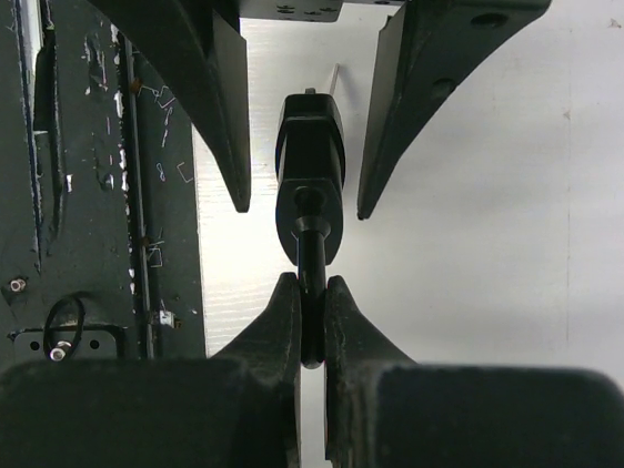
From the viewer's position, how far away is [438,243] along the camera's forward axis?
0.28m

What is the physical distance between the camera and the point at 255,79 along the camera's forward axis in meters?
0.27

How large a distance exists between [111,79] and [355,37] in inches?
6.21

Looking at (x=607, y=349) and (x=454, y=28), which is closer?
(x=454, y=28)

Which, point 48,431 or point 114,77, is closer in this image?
point 48,431

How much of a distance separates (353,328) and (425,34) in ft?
0.23

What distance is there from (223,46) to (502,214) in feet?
0.69

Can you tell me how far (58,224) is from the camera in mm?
286

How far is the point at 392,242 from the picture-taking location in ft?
0.92

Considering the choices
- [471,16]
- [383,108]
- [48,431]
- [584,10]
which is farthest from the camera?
[584,10]

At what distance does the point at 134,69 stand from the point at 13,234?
0.14 m

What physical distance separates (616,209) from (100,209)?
0.33 m

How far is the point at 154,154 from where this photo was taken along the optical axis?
0.979ft

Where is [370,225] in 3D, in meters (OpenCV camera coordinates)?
(0.037, -0.005, 0.279)

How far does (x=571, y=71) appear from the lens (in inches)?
10.42

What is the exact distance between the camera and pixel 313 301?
0.12 meters

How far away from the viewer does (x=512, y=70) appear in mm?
266

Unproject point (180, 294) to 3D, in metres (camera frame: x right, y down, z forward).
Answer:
(-0.093, 0.043, 0.307)

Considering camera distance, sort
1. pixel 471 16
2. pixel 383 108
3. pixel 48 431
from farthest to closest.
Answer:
pixel 383 108, pixel 471 16, pixel 48 431

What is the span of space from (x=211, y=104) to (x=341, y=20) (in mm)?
169

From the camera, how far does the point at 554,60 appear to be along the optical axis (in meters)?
0.26

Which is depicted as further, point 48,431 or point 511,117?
point 511,117

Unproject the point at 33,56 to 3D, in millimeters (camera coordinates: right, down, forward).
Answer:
(-178, -114, 277)
